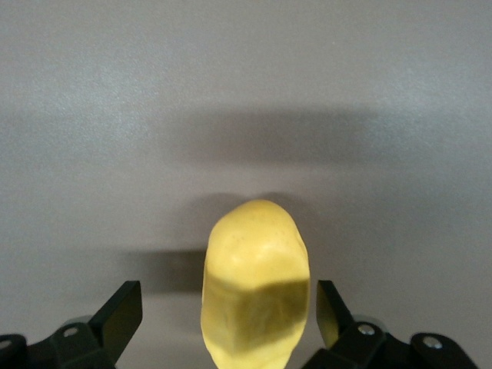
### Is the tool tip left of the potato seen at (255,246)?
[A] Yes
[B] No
A

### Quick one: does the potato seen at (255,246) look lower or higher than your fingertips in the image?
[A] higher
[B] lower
A

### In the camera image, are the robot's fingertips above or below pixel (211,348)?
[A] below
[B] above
B

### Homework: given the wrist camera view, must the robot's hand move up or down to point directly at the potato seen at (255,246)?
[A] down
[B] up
B

